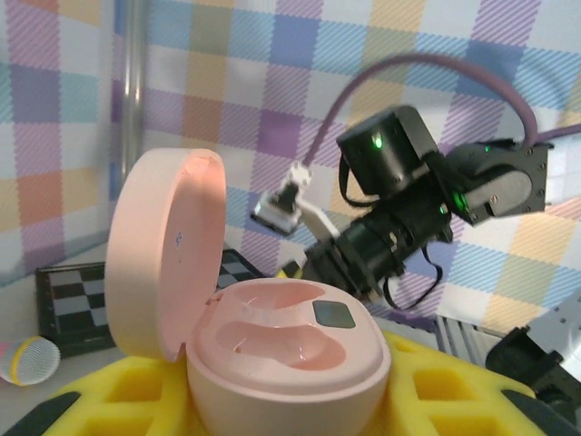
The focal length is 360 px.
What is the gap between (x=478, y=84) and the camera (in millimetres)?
619

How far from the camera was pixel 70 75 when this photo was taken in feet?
2.089

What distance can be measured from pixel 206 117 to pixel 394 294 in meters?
0.549

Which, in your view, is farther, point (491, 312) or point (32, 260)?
point (491, 312)

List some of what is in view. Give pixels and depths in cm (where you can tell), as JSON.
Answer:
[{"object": "small grey square window", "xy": [333, 315]}, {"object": "pink charging case", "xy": [289, 350], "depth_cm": 6.4}]

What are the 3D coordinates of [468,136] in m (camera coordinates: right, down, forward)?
(0.334, -0.150, 0.644)

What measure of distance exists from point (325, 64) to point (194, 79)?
277 mm

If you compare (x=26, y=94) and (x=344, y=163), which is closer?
(x=344, y=163)

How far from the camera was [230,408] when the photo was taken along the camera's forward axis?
0.053 metres

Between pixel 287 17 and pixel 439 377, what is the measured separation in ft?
2.405

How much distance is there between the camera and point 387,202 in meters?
0.320

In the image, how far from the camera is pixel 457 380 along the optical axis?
2.54 inches

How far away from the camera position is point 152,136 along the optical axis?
80.8cm

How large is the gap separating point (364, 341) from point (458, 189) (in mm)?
267

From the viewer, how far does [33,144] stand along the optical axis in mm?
597

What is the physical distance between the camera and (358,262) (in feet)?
0.878

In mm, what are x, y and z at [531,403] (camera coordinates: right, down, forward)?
(39, 30, 57)

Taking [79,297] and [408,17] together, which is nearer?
[79,297]
